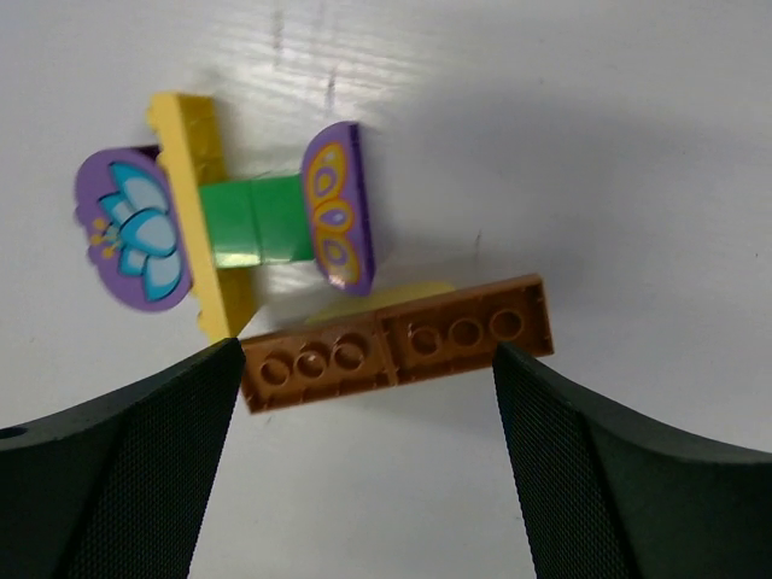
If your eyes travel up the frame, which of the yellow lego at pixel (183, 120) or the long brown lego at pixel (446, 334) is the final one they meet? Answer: The yellow lego
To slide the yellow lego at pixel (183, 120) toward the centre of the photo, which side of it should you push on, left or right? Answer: Left
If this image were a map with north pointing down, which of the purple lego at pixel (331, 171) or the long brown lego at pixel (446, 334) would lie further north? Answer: The long brown lego
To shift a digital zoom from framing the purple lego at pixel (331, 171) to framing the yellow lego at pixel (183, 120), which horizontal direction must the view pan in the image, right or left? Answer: Left
